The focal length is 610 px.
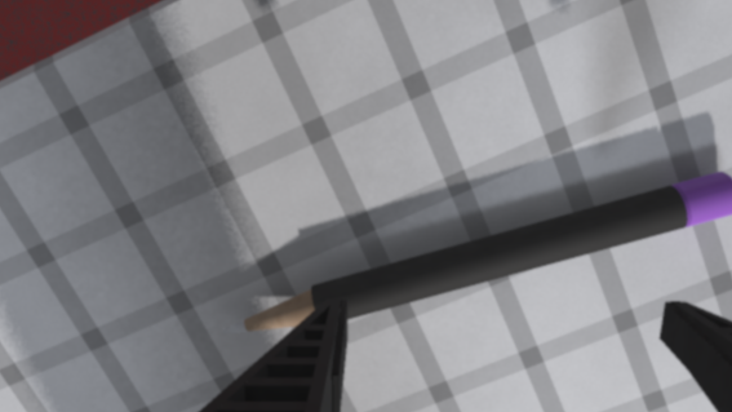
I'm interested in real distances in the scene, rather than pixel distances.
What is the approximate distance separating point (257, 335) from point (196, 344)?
18 millimetres

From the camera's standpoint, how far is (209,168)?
163 mm

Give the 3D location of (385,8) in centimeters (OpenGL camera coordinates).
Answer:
(0.5, 4.9, -15.1)

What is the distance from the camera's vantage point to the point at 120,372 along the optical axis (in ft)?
0.589

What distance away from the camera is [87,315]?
0.574 ft

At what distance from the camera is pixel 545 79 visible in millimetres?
155

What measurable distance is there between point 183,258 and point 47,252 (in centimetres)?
3.8

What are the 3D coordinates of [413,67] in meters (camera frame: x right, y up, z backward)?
(0.012, 0.035, -0.155)

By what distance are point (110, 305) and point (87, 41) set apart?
7.2cm

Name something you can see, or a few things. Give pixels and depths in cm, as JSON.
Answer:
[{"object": "marker", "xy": [513, 251], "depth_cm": 15.6}]

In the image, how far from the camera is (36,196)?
0.544ft

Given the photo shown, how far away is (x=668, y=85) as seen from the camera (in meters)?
0.155

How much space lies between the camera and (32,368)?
180 mm

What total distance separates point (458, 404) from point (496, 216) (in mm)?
59

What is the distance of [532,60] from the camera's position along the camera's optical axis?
0.154 meters
